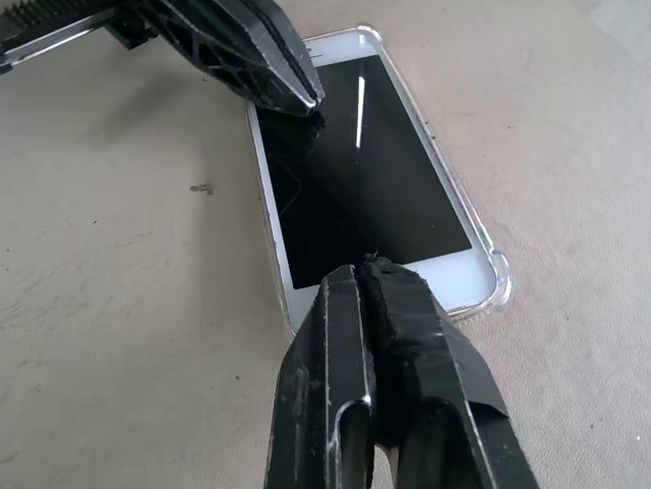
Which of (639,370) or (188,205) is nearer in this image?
(639,370)

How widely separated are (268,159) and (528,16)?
0.129 meters

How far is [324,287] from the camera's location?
77 millimetres

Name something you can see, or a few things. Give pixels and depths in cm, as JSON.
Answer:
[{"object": "white bezel", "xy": [448, 281], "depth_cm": 11.1}]

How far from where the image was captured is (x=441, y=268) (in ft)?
0.368

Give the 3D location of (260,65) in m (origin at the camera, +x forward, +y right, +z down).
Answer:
(0.123, -0.018, -0.055)

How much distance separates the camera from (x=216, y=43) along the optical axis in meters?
0.125

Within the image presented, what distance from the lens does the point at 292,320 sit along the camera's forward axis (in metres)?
0.108

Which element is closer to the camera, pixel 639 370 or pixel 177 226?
pixel 639 370

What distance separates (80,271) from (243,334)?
2.34 inches

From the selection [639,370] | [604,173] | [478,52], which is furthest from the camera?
[478,52]

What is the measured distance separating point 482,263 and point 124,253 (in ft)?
0.364

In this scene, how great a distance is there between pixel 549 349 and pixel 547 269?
24 millimetres

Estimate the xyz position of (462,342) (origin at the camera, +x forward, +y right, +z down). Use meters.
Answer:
(0.065, 0.023, 0.016)

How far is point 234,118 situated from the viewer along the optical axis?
14.9 cm

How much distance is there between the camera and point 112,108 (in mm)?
157

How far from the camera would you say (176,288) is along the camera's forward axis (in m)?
0.122

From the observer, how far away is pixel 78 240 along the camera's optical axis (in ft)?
0.437
